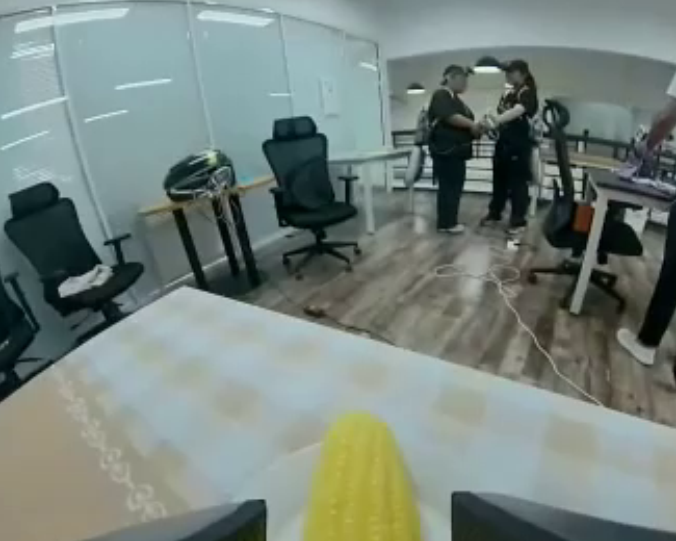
Query: Which of the surface at (x=163, y=398) and the surface at (x=367, y=73) is at the greater distance from the camera?
Result: surface at (x=367, y=73)
Query: How far back from the lens is the surface at (x=383, y=219)? (in centimeters) Digits only.
Result: 368
Query: What's the length of the vector from the surface at (x=554, y=132) to the surface at (x=360, y=358)? (in centimeters) Digits only.
Result: 183
Query: How much farther into the scene does the surface at (x=554, y=132) lie than the surface at (x=360, y=358)? (in centimeters) Digits only.
Result: 121
Query: What distance is the surface at (x=338, y=194) from the camera at? (in centimeters) Digits only.
Result: 354
Query: depth from camera for the surface at (x=360, y=61)
(in centimeters) Digits only.
Result: 415
